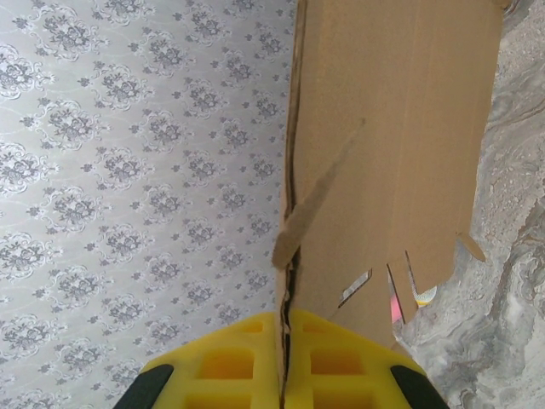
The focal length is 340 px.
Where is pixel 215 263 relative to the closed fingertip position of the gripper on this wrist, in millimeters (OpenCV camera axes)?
(-116, 75, 532)

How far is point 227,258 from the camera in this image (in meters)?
0.640

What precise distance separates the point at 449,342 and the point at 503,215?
0.663 ft

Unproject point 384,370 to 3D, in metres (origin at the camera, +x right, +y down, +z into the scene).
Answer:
(0.020, 0.030, 0.061)

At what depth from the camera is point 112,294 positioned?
52.2 centimetres

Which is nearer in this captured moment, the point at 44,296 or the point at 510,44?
the point at 510,44

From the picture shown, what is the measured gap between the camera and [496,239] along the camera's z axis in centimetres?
42.7

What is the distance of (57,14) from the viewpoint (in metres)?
0.422

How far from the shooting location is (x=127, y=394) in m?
0.054

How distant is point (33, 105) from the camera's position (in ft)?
1.387

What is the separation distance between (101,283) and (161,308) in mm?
112

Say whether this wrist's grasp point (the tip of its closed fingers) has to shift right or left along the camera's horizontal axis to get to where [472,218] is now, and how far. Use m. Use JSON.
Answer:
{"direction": "right", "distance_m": 0.262}

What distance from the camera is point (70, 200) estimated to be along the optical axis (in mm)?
466

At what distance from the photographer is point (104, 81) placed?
18.33 inches

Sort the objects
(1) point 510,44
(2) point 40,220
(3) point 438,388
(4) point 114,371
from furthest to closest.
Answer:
1. (4) point 114,371
2. (3) point 438,388
3. (2) point 40,220
4. (1) point 510,44

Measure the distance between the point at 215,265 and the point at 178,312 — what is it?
4.09 inches

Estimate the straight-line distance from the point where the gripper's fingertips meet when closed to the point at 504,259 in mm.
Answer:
438

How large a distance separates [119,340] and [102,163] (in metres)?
0.288

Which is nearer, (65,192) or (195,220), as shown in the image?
(65,192)

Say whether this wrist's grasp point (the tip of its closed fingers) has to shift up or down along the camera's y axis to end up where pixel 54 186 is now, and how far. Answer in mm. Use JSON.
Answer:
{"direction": "up", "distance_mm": 61}

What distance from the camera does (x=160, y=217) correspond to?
54.8 centimetres

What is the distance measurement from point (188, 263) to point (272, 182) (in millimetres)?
225

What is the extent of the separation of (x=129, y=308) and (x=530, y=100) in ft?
2.071

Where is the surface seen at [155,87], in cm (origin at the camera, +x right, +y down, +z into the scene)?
(-18.5, -18.0, 50.8)

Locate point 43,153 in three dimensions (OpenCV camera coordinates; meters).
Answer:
(-0.309, -0.068, 0.438)

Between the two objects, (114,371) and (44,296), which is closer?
(44,296)

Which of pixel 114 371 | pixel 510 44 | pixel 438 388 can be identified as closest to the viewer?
pixel 510 44
